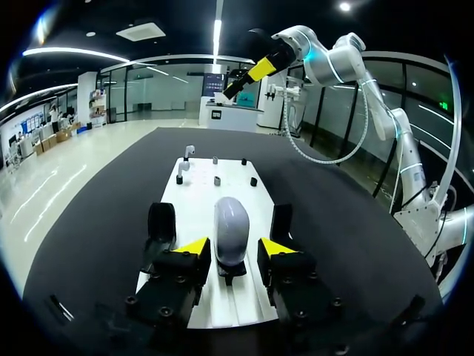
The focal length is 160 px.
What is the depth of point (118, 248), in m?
0.12
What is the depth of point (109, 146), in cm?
205.4
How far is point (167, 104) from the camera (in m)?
4.18
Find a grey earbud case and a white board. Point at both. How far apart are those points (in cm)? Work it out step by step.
Grey earbud case: at (232, 231), depth ≈ 9.3 cm
White board: at (223, 300), depth ≈ 9.6 cm
Gap in the image plane ≈ 6.3 cm
Depth gap = 9.6 - 9.3 = 0.3 cm
Distance = √(gap in the image plane² + depth gap²) = √(6.3² + 0.3²) = 6.3 cm
